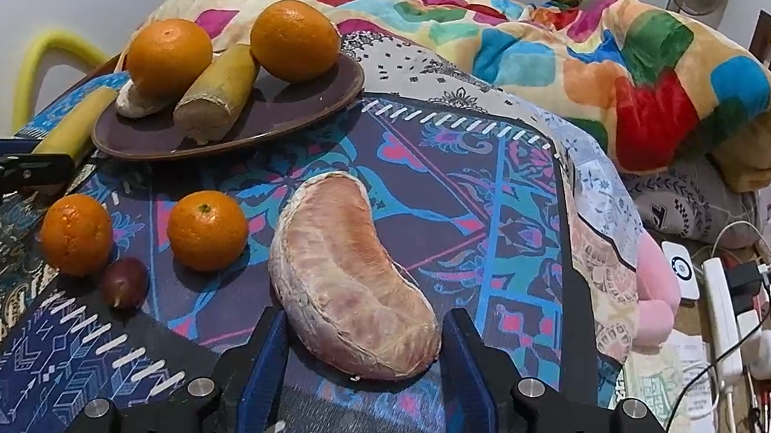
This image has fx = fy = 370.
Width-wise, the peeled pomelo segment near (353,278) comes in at 1.6in.
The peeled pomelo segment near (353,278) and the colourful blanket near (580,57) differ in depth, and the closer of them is the peeled pomelo segment.
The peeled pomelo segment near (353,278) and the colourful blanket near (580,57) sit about 22.0in from each other.
